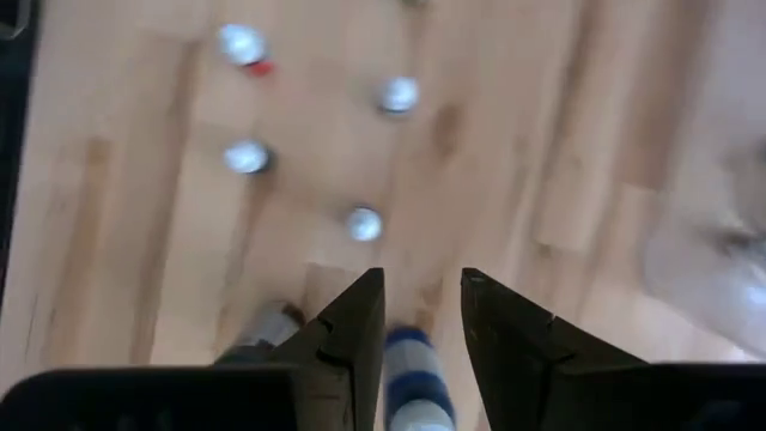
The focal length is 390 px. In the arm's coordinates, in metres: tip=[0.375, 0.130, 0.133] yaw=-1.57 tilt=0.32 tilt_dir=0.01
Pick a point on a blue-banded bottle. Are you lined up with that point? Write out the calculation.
Blue-banded bottle: at (407, 390)
Spot straight below the gripper: (405, 236)
Error right in the image ≈ -0.001 m
Error up in the image ≈ -0.067 m
Image right, in the arm's axes = (cos(yaw), sin(yaw)) = (cos(-1.57), sin(-1.57)) = (0.001, -1.000)
Image up, in the arm's axes = (-sin(yaw), cos(yaw)) = (1.000, 0.001)
Move = error right × image right + error up × image up = -0.001 × (0.001, -1.000) + (-0.067) × (1.000, 0.001) = (-0.067, 0.001) m
Target = tip + move = (0.375, 0.130) + (-0.067, 0.001) = (0.308, 0.131) m
Length of the move = √((-0.067)² + 0.001²) = 0.067 m
Lined up (within 0.02 m)? 0.067 ≥ 0.02, so no
